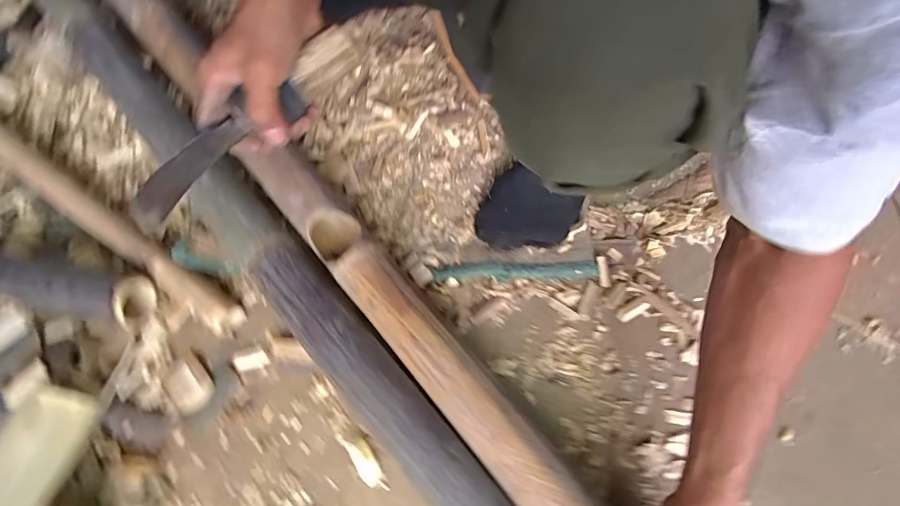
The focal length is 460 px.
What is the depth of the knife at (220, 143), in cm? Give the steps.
Edges: (132, 210), (295, 85)
True size across the line of sight ≈ 17.1 cm
Size in the image = √((295 - 132)² + (210 - 85)²) = 205 px
Depth = focal length · true size / size in the image = 460 · 17.1 / 205 = 38.4 cm
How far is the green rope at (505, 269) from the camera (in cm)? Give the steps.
Edges: (433, 272), (598, 268)
True size across the line of sight ≈ 19.7 cm
Size in the image = √((598 - 433)² + (272 - 268)²) = 165 px
Depth = focal length · true size / size in the image = 460 · 19.7 / 165 = 54.9 cm
